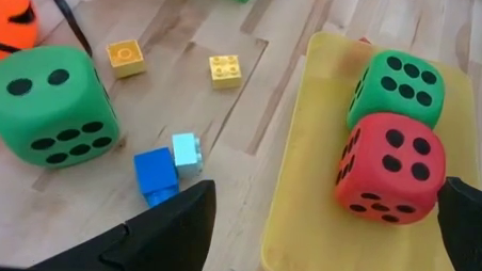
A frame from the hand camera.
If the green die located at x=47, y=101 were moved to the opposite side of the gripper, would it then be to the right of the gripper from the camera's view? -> yes
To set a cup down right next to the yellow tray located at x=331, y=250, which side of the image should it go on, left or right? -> right
